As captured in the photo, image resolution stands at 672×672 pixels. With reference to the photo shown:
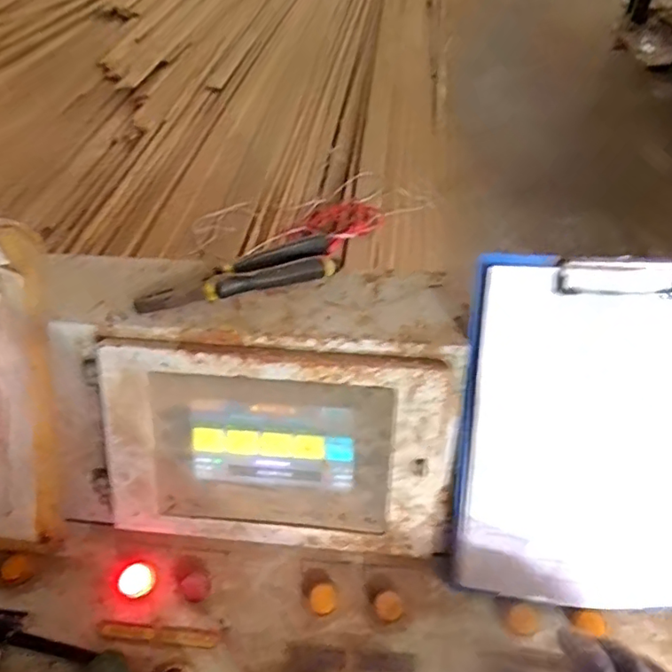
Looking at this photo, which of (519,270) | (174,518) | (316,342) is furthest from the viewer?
(174,518)

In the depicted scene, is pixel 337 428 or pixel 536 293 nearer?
pixel 536 293

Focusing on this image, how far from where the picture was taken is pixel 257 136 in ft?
9.099

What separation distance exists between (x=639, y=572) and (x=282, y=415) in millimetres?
344

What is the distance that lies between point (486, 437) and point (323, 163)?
2294 mm

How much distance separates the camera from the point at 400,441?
47.8cm

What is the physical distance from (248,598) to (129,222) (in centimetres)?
221.7

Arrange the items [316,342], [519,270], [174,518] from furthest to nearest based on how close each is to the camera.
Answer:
1. [174,518]
2. [316,342]
3. [519,270]

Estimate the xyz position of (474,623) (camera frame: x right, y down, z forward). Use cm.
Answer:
(12.7, 26.3, 49.9)

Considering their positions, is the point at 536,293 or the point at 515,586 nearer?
the point at 536,293

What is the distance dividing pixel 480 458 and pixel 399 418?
82 mm

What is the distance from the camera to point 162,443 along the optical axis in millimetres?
514

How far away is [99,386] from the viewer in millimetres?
499

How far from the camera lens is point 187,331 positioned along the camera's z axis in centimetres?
49.6

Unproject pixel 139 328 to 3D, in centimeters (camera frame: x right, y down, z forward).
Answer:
(-17.9, -0.7, 49.9)

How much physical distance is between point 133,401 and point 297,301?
17.6cm

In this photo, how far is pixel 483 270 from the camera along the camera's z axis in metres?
0.439

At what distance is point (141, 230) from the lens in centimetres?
240.6

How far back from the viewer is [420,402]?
46.5 centimetres

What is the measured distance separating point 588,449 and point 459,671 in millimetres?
225

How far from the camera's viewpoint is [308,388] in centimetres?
48.4

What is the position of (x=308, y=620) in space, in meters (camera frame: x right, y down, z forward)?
(-0.025, 0.267, 0.513)
